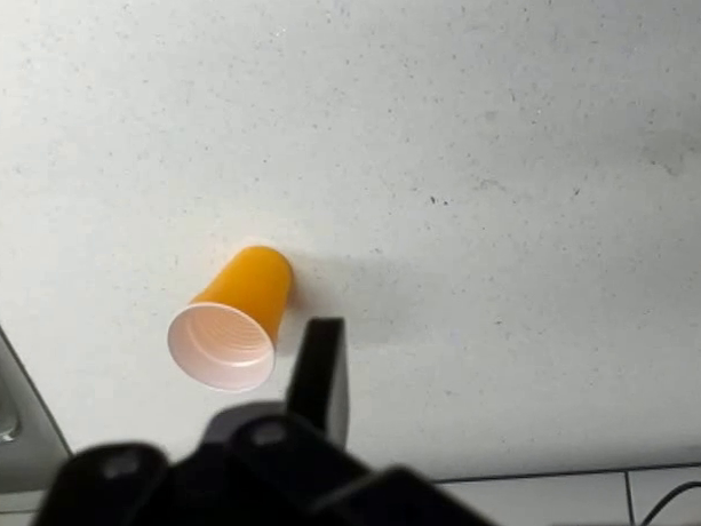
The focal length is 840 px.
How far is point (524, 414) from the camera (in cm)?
82.0
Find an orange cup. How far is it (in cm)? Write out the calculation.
Pixel: (225, 325)
Opposite edges: (212, 387), (242, 251)
Apparent size = sqrt((242 - 212)**2 + (387 - 251)**2) = 139 px
Actual size ~ 12.0 cm
Distance from the camera = focal length * actual size / apparent size = 840 * 12.0 / 139 = 72.5 cm
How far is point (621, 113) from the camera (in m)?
0.637
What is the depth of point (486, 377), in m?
0.802
